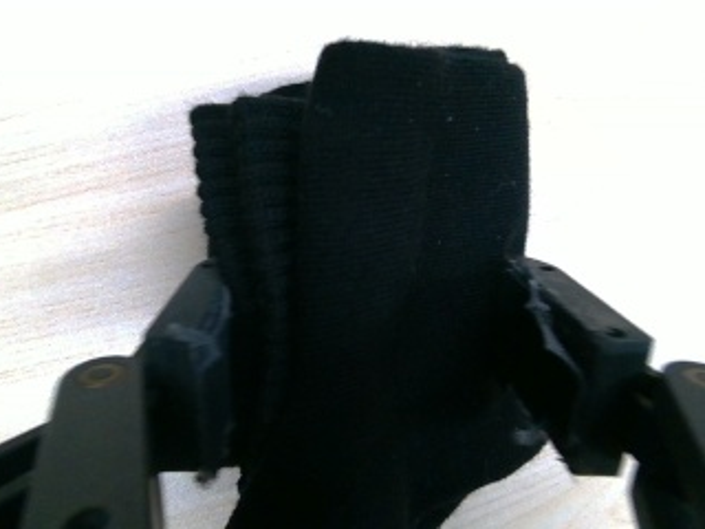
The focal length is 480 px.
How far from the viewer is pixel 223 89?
0.368ft

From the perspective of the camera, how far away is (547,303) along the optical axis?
83 mm

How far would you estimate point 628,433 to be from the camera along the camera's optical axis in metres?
0.072

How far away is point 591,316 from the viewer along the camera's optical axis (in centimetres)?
7.6

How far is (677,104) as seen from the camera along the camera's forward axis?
0.428ft

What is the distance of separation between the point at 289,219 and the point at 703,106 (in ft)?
0.396

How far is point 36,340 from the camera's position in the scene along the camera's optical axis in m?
0.110

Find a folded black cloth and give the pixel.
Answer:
(415, 221)

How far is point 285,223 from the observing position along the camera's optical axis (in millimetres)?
82

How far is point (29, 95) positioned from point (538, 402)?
124 mm

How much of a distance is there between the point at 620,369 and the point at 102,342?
0.352 feet

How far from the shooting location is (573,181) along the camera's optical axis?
0.128 m

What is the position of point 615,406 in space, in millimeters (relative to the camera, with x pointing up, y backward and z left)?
(-21, -72, -39)

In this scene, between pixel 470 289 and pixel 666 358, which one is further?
pixel 666 358

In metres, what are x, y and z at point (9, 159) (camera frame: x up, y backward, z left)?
(0.024, -0.106, 0.079)

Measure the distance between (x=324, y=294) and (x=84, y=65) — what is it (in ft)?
0.266

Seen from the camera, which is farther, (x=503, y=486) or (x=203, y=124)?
(x=503, y=486)

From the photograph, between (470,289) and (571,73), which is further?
(571,73)
